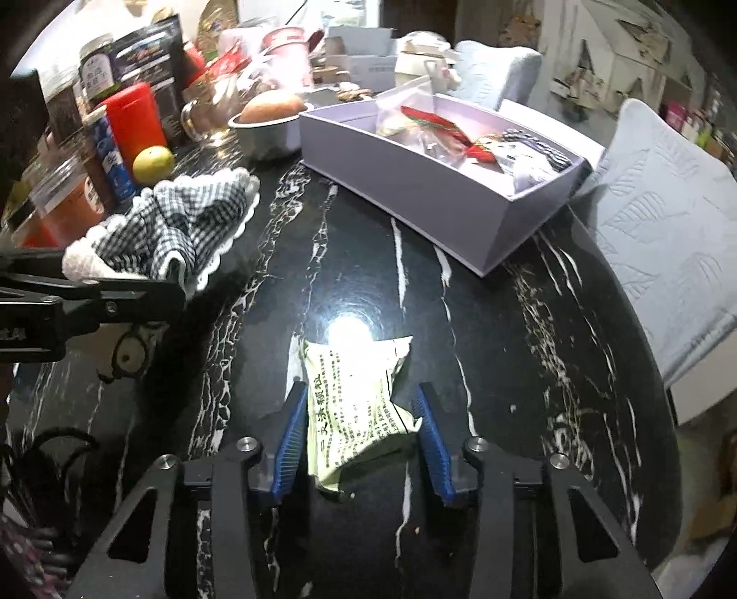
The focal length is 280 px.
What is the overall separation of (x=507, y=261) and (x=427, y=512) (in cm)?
16.8

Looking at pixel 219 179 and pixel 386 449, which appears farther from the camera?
pixel 219 179

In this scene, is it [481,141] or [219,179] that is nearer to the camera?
[219,179]

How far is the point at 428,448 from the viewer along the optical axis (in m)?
0.09

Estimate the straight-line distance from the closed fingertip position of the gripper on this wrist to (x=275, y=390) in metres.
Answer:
0.04

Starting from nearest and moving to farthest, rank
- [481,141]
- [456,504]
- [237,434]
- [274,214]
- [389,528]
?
1. [456,504]
2. [389,528]
3. [237,434]
4. [274,214]
5. [481,141]

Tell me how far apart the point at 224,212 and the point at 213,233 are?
0.01 meters

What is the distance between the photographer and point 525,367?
0.14 meters

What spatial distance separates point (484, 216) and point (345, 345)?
10.6cm

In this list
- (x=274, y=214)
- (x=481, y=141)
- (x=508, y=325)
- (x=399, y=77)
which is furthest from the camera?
(x=399, y=77)

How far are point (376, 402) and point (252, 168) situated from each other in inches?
11.21

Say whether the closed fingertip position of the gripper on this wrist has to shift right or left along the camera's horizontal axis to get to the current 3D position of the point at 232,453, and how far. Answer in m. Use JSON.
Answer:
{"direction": "left", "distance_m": 0.040}

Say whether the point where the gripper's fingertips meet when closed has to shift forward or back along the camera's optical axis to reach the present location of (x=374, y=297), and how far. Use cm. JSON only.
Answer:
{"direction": "forward", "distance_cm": 3.4}

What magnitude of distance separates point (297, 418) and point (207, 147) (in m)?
0.44

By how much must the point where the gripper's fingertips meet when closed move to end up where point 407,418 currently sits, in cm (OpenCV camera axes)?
(1.7, 0.6, -1.8)

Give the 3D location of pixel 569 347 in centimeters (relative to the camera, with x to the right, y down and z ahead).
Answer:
(12.8, 2.0, 14.2)

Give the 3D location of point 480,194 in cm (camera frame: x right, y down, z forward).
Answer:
(6.5, -6.7, 13.8)

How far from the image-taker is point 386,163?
18.1 centimetres

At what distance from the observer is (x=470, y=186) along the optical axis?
140mm

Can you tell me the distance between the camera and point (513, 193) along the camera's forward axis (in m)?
0.24

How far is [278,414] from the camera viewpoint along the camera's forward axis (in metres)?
0.10

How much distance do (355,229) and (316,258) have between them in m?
0.04

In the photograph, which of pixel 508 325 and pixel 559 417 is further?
pixel 508 325

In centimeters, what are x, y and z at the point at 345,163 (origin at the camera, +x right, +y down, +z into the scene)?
(-1.5, -12.8, 21.7)

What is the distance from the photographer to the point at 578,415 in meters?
0.12

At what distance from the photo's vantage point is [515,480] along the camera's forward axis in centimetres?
6.3

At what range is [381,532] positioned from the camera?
0.09 meters
